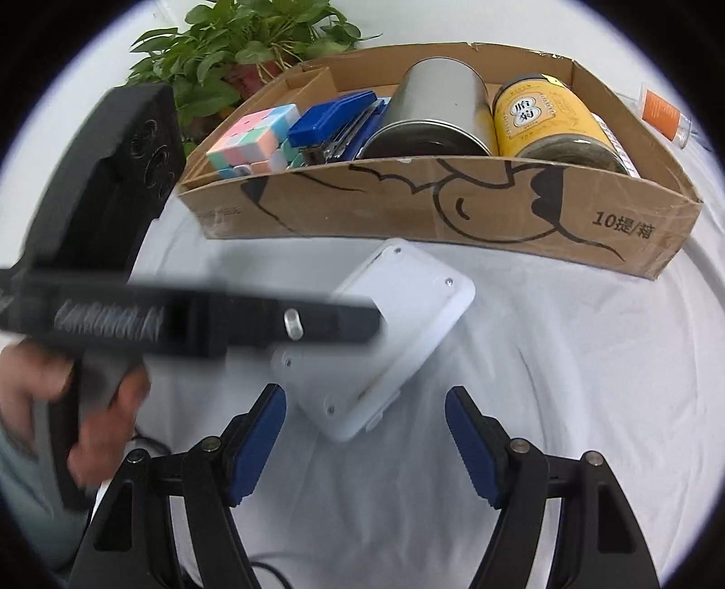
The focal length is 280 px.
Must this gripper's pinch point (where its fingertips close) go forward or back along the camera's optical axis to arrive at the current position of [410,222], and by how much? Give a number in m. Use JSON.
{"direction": "forward", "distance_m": 0.037}

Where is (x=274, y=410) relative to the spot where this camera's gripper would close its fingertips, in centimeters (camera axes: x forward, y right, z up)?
(-3.0, -3.6, -0.3)

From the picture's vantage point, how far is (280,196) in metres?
0.172

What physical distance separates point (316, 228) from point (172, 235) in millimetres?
221

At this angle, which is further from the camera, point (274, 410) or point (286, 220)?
point (286, 220)

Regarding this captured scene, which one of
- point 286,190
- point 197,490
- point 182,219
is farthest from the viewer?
point 182,219

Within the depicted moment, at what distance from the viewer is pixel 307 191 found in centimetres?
16.4

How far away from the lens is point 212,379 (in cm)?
16.9

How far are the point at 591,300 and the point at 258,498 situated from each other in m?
0.223

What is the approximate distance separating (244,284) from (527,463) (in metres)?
0.205

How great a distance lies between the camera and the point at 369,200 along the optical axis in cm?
15.9

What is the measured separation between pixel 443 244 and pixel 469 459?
13.2 centimetres

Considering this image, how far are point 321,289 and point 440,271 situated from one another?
7.8 centimetres

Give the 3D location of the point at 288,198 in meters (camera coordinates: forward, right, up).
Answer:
(0.173, -0.051, 0.074)

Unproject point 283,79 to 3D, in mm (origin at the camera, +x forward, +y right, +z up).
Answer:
(288, -116, 329)

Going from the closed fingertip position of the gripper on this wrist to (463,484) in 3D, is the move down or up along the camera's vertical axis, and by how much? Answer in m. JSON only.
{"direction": "down", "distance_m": 0.046}

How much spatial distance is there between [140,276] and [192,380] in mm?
204

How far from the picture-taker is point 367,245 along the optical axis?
7.31 inches

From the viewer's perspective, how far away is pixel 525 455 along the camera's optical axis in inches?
2.57

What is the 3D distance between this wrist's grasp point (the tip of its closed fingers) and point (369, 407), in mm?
13

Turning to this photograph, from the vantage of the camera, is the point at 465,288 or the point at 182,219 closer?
the point at 465,288

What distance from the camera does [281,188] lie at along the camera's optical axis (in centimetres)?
16.5

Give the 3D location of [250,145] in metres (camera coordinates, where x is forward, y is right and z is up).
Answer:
(0.171, -0.085, 0.122)

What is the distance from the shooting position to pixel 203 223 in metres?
0.224

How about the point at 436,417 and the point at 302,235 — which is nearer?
the point at 436,417

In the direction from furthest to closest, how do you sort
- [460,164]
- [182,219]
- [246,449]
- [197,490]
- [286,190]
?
1. [182,219]
2. [286,190]
3. [460,164]
4. [246,449]
5. [197,490]

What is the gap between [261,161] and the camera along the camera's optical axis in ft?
0.595
